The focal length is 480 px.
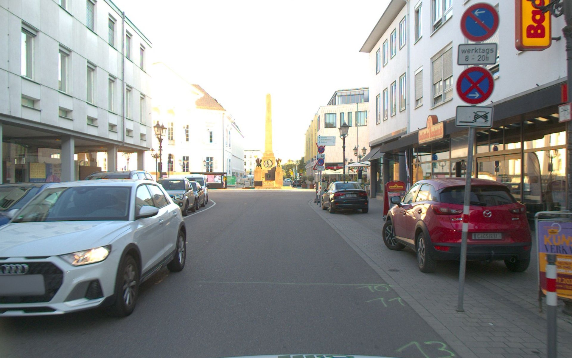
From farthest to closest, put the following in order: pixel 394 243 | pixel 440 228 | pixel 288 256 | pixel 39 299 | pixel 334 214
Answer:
pixel 334 214, pixel 394 243, pixel 288 256, pixel 440 228, pixel 39 299

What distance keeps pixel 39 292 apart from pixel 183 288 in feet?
7.11

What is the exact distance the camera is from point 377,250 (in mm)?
10493

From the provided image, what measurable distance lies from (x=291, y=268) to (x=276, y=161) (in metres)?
53.5

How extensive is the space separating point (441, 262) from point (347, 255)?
241 cm

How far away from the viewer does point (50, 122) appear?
838 inches

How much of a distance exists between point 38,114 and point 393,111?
20001 millimetres

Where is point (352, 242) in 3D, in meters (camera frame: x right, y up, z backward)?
(1.51, -1.54, -11.71)

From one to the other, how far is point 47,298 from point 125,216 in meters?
1.41

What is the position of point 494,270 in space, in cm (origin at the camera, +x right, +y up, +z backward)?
(351, -154, -828)

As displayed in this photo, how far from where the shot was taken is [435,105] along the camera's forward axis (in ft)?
74.3

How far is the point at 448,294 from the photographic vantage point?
21.3 ft

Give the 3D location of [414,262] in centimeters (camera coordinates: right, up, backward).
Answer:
(234, -156, -911)

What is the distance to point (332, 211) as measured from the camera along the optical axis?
71.9 feet

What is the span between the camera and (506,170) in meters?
14.9

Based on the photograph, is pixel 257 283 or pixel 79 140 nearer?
pixel 257 283

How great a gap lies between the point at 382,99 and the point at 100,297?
30.2m

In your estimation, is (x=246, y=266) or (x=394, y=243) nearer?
(x=246, y=266)

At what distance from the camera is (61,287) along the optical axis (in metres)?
4.96

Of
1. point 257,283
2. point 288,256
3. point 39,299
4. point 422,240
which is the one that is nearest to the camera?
point 39,299

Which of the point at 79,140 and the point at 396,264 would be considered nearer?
the point at 396,264

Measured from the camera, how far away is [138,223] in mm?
5911

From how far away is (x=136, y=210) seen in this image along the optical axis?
6862 millimetres
